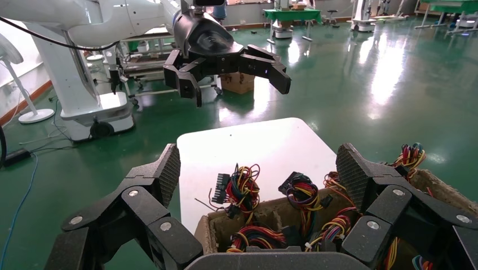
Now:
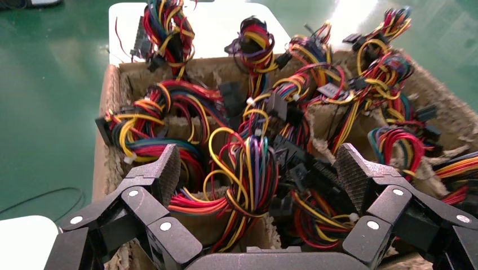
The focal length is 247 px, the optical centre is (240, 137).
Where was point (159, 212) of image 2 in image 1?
on the gripper
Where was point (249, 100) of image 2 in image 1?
[307, 244]
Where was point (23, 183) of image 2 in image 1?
out of view
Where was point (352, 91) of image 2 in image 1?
hidden
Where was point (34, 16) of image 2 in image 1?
[114, 141]
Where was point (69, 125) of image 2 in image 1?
hidden
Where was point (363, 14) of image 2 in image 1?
[392, 100]
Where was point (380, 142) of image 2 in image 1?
[424, 269]
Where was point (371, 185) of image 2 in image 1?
on the gripper
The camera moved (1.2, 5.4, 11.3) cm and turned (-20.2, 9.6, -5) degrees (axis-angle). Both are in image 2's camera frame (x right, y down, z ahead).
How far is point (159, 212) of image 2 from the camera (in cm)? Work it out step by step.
Match in image 1: it moves with the camera, so can't triangulate
Depth by eye ≈ 8.7 cm
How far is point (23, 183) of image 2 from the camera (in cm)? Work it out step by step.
Match in image 1: out of view, so can't triangulate
Depth by eye ≈ 107.2 cm
